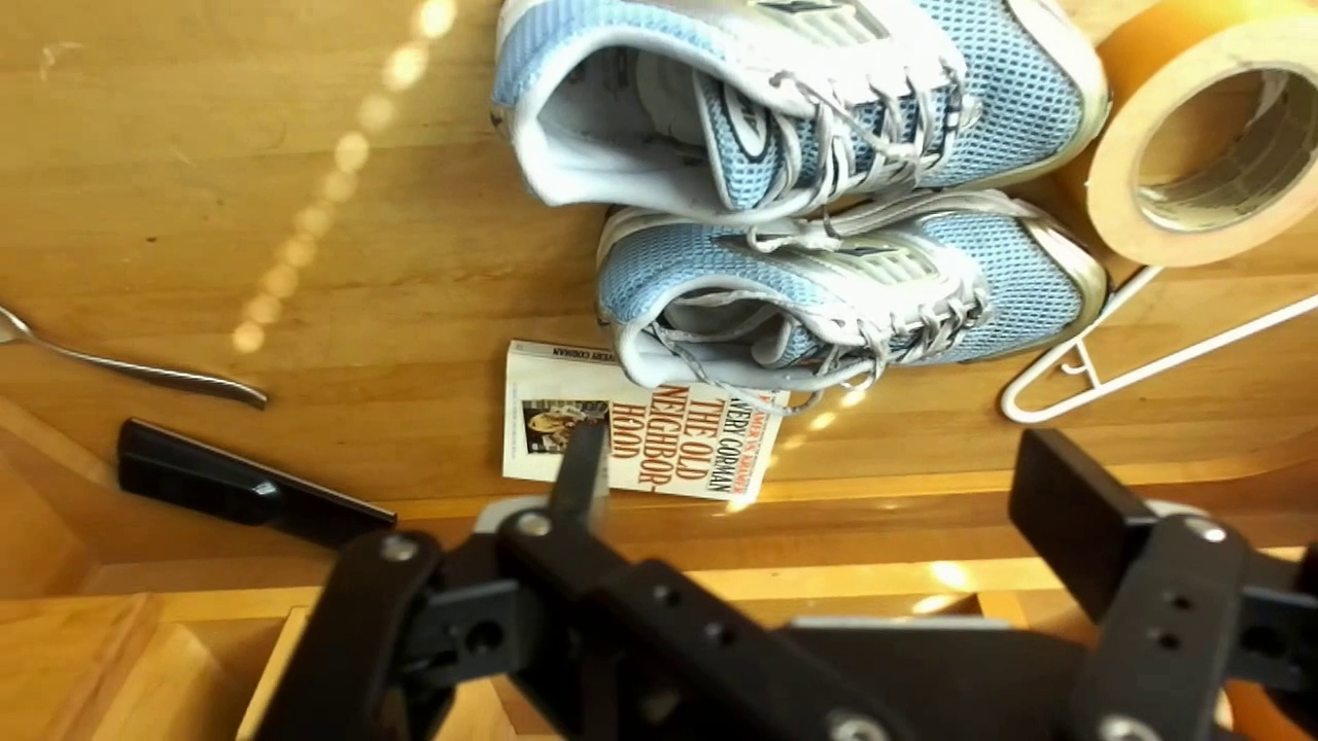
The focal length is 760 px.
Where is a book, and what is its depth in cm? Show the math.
Position in the image: (693, 435)
Edges: (505, 408), (776, 436)
Size in the image = sqrt((776 - 505)^2 + (436 - 408)^2) = 272 px
Physical size ≈ 17.7 cm
Depth = focal length * physical size / size in the image = 760 * 17.7 / 272 = 49.5 cm
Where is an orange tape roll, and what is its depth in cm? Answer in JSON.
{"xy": [1197, 219], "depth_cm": 36.9}
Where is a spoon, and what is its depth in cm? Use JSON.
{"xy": [189, 382], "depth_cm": 49.4}
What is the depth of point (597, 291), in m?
0.365
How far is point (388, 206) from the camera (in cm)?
41.1
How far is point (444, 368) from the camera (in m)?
0.488
